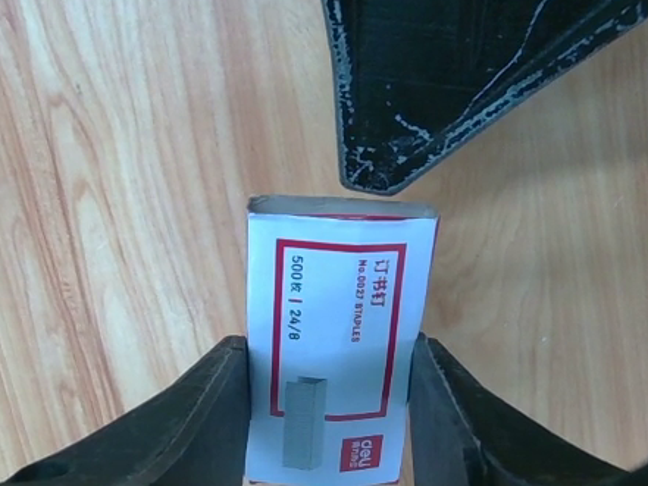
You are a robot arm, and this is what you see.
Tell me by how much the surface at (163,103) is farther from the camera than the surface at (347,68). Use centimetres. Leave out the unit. 6.4
